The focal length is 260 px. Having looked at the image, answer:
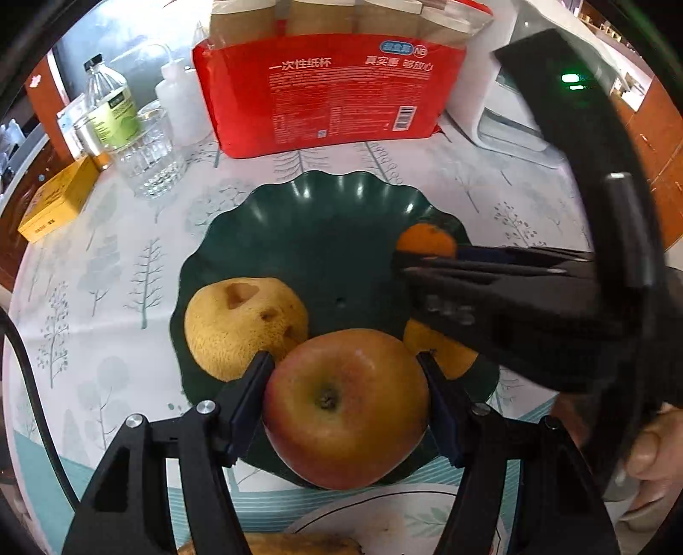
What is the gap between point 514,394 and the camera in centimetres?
16.9

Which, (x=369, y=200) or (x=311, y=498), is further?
(x=369, y=200)

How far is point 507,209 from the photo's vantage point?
25.5cm

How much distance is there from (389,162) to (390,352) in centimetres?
25.0

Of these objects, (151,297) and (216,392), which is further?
(151,297)

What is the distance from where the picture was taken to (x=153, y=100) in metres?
0.24

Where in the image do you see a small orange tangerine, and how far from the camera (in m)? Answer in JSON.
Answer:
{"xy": [427, 241], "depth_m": 0.157}

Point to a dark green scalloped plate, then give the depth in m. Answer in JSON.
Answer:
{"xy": [325, 231], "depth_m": 0.211}

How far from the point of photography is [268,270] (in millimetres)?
195

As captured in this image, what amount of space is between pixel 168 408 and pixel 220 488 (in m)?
0.15

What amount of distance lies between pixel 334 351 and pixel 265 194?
0.537 feet

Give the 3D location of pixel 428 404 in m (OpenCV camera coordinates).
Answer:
(0.032, 0.042, 0.084)

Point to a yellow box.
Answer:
(60,199)

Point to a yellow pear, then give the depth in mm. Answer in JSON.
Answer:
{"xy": [239, 325], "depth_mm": 120}

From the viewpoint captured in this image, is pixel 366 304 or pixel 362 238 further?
pixel 362 238

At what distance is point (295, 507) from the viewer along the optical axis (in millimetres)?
130

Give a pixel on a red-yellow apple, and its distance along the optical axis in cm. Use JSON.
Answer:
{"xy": [346, 406], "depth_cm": 7.9}

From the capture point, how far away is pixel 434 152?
0.29 metres

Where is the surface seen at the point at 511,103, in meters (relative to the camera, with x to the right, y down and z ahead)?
(0.218, -0.235, 0.216)

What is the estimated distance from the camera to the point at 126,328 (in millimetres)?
172

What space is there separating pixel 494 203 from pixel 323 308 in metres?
0.23

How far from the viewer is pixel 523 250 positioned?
12.9cm

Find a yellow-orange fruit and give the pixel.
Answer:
[436,348]
